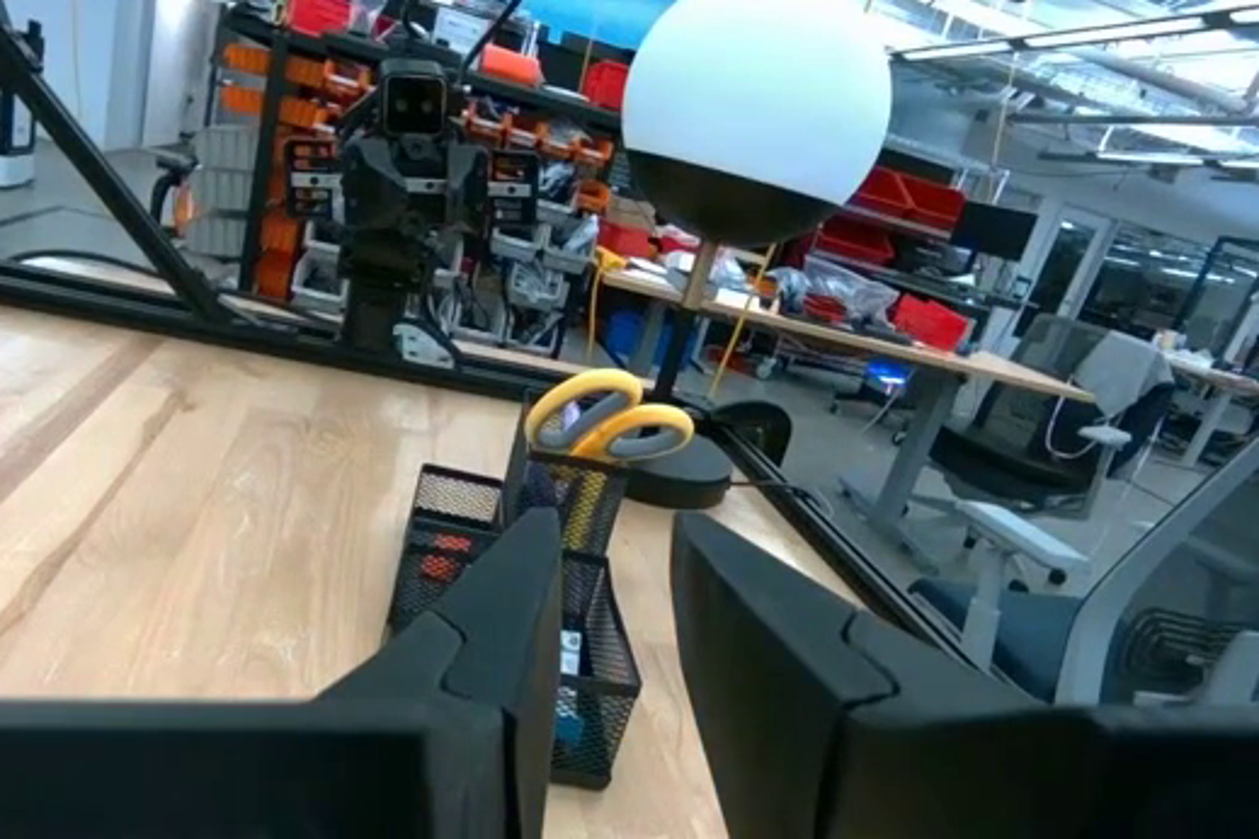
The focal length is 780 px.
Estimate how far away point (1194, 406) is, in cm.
455.6
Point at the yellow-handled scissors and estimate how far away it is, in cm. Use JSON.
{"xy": [597, 437], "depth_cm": 37.4}
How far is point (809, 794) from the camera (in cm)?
6.3
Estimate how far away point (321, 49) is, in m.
2.33
